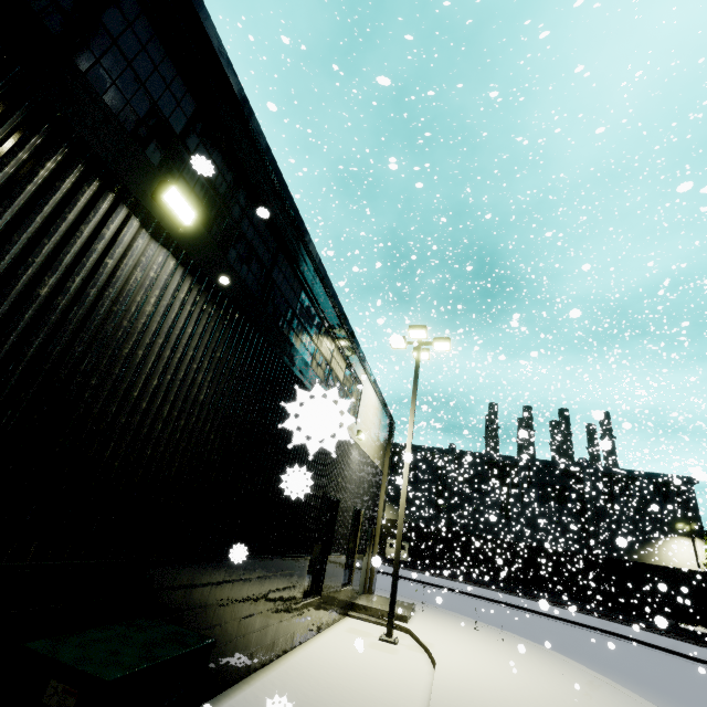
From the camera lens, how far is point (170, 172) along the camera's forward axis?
439 centimetres

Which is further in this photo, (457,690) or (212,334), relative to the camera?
(457,690)

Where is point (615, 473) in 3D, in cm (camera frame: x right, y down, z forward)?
(3407, 1557, 4591)

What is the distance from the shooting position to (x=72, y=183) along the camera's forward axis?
3174 millimetres

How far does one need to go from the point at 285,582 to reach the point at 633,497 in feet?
179

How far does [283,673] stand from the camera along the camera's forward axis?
6746 mm

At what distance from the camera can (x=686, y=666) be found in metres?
15.6

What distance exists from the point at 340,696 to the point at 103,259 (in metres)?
7.86

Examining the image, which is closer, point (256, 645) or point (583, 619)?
point (256, 645)

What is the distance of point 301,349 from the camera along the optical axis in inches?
321

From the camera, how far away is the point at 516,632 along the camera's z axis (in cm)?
1577

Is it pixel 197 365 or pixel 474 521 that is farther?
pixel 474 521

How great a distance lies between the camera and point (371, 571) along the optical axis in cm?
1529

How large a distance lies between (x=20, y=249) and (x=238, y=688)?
7.08 metres

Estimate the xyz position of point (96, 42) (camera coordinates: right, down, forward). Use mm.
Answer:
(-2522, -3053, 3471)

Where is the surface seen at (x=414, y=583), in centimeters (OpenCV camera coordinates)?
(464, 1742, 2673)

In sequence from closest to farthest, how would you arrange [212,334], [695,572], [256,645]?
[212,334] → [256,645] → [695,572]

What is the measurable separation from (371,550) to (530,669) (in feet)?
23.4

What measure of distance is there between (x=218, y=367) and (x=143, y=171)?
257 centimetres

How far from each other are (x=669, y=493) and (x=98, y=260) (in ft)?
202

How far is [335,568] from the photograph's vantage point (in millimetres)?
10727

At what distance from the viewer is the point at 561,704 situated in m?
7.30

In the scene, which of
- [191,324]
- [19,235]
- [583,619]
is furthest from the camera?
[583,619]
